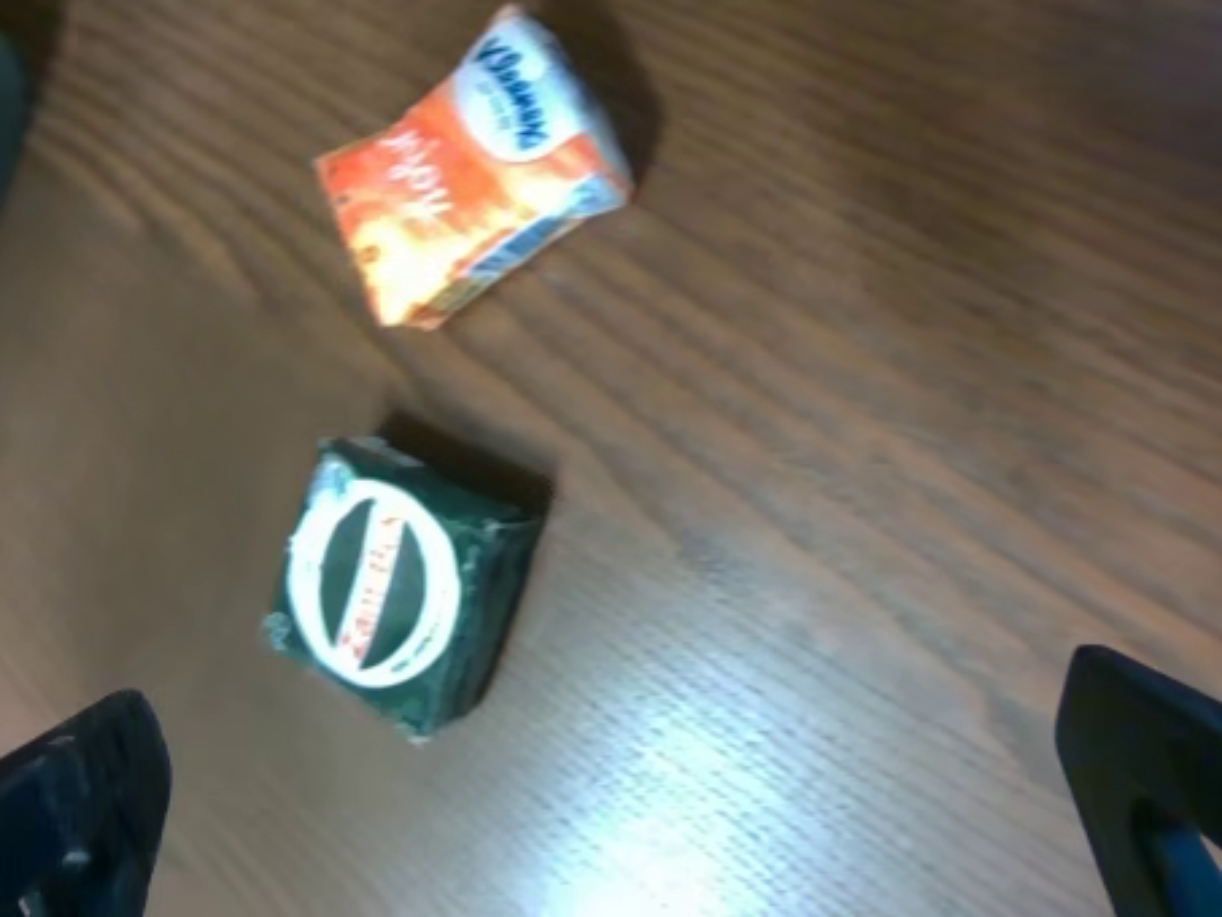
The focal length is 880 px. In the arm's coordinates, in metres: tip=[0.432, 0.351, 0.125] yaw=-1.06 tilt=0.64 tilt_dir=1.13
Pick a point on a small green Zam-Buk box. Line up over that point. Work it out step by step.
Small green Zam-Buk box: pixel (408, 565)
Going straight down, the gripper lands at: (803, 609)
Offset right in the image ≈ -0.098 m
Offset up in the image ≈ 0.009 m
Image right, in the arm's axes = (cos(yaw), sin(yaw)) = (cos(-1.06), sin(-1.06)) = (0.489, -0.872)
Image up, in the arm's axes = (-sin(yaw), cos(yaw)) = (0.872, 0.489)
Move = offset right × image right + offset up × image up = -0.098 × (0.489, -0.872) + 0.009 × (0.872, 0.489) = (-0.040, 0.090) m
New position = tip + move = (0.432, 0.351) + (-0.040, 0.090) = (0.392, 0.441) m
Distance to move = √((-0.040)² + 0.090²) = 0.098 m
Lined up before moving (within 0.02 m)? 0.098 ≥ 0.02, so no
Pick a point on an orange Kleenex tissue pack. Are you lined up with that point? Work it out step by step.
Orange Kleenex tissue pack: pixel (462, 190)
Going straight down, the gripper lands at: (803, 609)
Offset right in the image ≈ -0.075 m
Offset up in the image ≈ 0.103 m
Image right, in the arm's axes = (cos(yaw), sin(yaw)) = (cos(-1.06), sin(-1.06)) = (0.489, -0.872)
Image up, in the arm's axes = (-sin(yaw), cos(yaw)) = (0.872, 0.489)
Move = offset right × image right + offset up × image up = -0.075 × (0.489, -0.872) + 0.103 × (0.872, 0.489) = (0.053, 0.116) m
New position = tip + move = (0.432, 0.351) + (0.053, 0.116) = (0.485, 0.467) m
Distance to move = √(0.053² + 0.116²) = 0.128 m
Lined up (within 0.02 m)? 0.128 ≥ 0.02, so no
